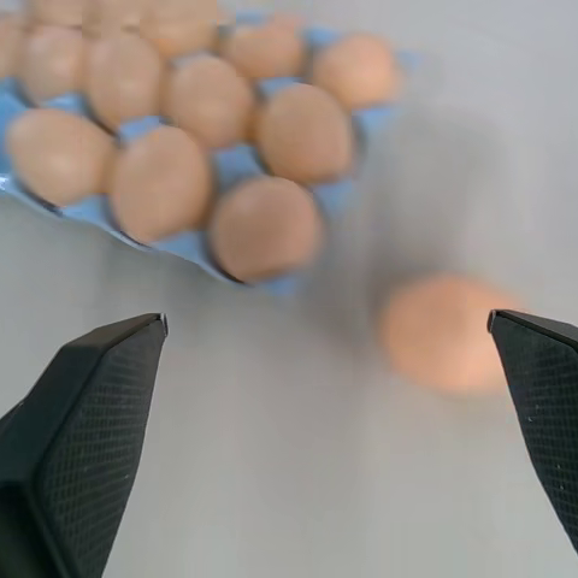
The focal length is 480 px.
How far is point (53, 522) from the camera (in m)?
0.06
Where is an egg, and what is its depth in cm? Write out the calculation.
Location: (161, 175)
Edges: (109, 199), (210, 168)
Size in the image = √((210 - 109)² + (199 - 168)²) = 106 px
Physical size ≈ 4.0 cm
Distance from the camera = focal length × physical size / size in the image = 480 × 4.0 / 106 = 18.1 cm
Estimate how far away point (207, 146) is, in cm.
19.6
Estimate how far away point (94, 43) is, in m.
0.21
